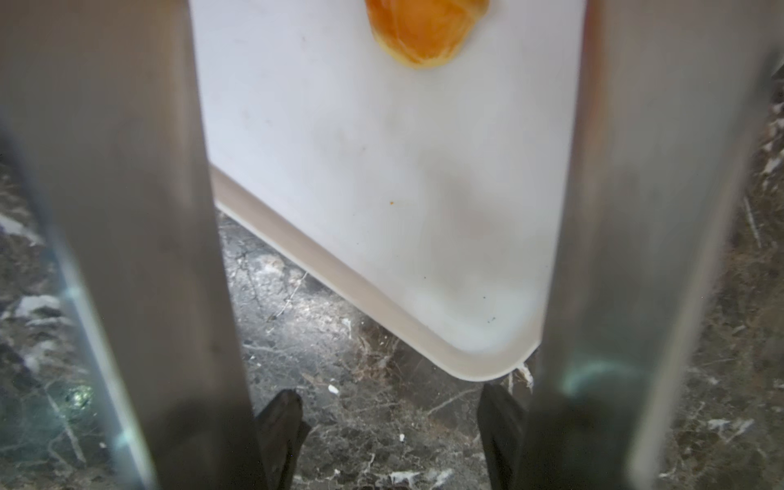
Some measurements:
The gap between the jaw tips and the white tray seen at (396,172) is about 9.2 cm.
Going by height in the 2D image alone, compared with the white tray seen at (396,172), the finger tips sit lower.
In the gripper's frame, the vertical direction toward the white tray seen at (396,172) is up.
